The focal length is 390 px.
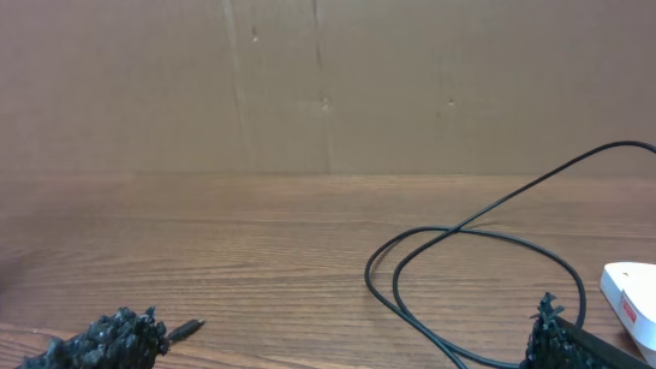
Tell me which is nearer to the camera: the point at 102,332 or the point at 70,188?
the point at 102,332

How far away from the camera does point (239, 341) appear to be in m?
0.340

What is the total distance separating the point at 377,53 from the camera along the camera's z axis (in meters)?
0.568

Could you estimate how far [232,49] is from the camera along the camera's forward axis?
618 mm

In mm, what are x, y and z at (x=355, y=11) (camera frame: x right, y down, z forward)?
(39, -246, 554)

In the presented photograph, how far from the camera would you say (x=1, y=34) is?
0.706 metres

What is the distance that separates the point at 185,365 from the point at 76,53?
611mm

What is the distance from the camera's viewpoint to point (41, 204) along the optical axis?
0.660 metres

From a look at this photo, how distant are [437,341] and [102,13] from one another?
69.5 centimetres

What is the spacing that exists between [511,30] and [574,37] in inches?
3.22

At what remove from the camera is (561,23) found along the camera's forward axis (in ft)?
1.634

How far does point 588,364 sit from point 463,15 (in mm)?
540

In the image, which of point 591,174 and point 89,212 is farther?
point 89,212

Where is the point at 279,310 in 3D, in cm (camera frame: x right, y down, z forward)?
(-4.6, 12.0, 37.0)

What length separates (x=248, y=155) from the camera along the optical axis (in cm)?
68.4

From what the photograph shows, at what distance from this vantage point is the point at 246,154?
68.5 centimetres

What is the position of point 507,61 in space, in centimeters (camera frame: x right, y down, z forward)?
(25.0, -17.0, 53.1)

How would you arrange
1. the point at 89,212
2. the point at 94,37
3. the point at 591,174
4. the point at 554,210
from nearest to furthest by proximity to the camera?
1. the point at 554,210
2. the point at 591,174
3. the point at 89,212
4. the point at 94,37

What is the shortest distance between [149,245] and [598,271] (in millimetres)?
513

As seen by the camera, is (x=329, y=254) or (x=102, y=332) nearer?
(x=102, y=332)

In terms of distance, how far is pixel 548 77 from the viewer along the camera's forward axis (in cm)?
52.6

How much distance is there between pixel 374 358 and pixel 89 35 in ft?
2.251

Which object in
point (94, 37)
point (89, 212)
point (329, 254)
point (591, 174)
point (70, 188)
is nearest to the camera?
point (329, 254)
